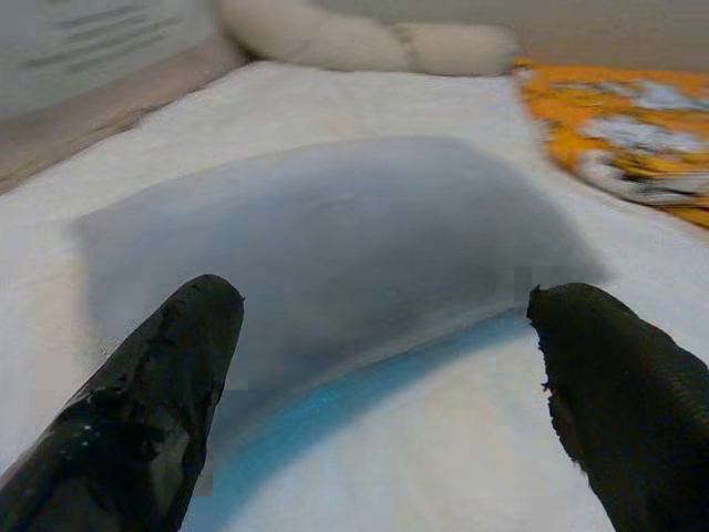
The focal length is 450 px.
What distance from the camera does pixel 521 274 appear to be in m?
0.36

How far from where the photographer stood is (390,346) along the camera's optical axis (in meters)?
0.32

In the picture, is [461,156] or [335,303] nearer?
[335,303]

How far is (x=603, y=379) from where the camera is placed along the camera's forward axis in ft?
0.25

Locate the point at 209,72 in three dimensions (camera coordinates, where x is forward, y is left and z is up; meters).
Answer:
(1.022, 0.323, 0.434)

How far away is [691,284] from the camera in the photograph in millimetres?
478

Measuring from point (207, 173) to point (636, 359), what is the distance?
1.057 ft

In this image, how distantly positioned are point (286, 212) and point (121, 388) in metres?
0.24

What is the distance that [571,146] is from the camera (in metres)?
0.73

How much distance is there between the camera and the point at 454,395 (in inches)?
13.98

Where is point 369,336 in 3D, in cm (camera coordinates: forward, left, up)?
(29.4, -1.1, -4.7)

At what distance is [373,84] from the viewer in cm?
101.6

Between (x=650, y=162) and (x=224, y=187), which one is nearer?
(x=224, y=187)

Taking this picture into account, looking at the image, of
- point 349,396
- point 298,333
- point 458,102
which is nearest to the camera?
point 298,333

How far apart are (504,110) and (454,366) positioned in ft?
2.28

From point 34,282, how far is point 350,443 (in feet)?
1.14

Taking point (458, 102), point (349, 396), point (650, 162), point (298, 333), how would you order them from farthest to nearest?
1. point (458, 102)
2. point (650, 162)
3. point (349, 396)
4. point (298, 333)

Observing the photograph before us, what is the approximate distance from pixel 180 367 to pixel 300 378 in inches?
8.20

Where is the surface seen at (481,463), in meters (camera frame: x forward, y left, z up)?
(0.316, -0.090, -0.139)

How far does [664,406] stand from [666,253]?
1.841 ft

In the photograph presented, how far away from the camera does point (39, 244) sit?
493 mm

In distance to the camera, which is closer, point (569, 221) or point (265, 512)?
point (265, 512)

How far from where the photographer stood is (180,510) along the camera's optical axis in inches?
2.66
